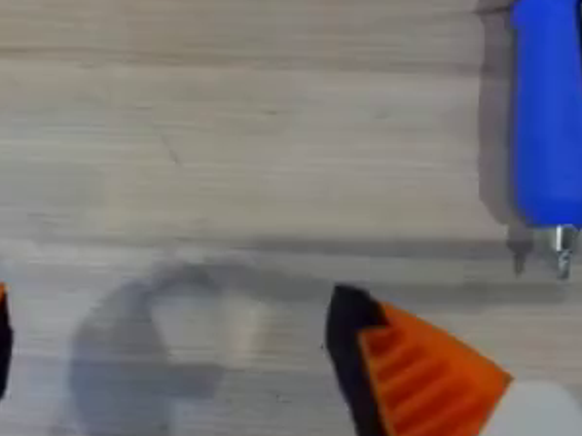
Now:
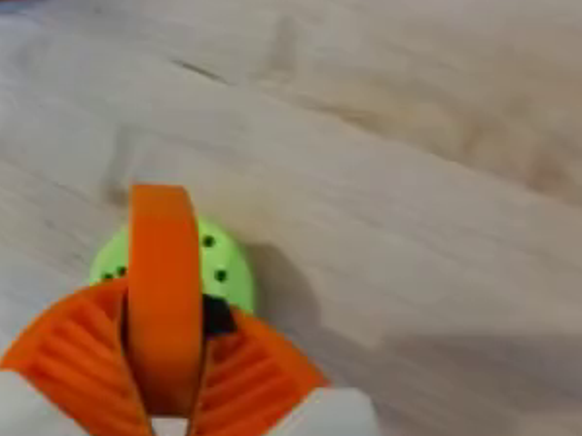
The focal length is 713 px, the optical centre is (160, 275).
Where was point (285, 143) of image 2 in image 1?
out of view
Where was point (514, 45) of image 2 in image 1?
out of view
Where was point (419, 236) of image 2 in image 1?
out of view
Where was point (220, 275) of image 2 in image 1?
out of view
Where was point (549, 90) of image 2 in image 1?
out of view
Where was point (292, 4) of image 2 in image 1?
out of view
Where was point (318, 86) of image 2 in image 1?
out of view
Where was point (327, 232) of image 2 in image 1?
out of view
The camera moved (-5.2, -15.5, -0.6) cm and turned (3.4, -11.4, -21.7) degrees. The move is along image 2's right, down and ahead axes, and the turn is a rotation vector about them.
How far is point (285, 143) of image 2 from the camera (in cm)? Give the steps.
Match in image 1: out of view, so can't triangulate
Depth by eye ≈ 38.7 cm
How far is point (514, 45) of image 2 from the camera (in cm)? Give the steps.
Match in image 1: out of view, so can't triangulate
Depth by eye ≈ 36.9 cm
